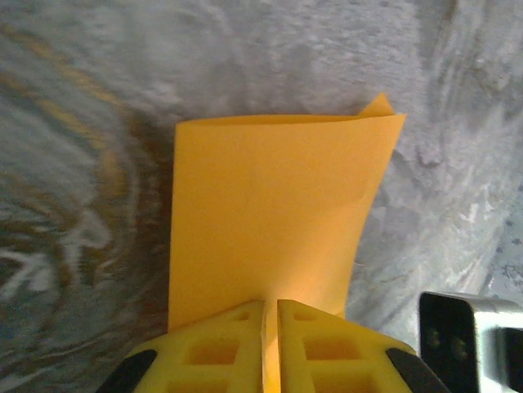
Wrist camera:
[request] What's the lateral misalignment of the orange paper at (274, 191) relative to the jaws? Report lengths in centimetres. Digits only. Count right as positive.
[reply] 0.1
[request] What's the distance to the orange paper at (274, 191) from the camera position? Report lengths in centimetres. Digits only.
[reply] 7.8
[request] What's the vertical misalignment between the gripper heading and the orange paper at (274, 191), seen in the wrist cam? Report lengths in centimetres. Digits only. Count down as positive.
[reply] -3.9
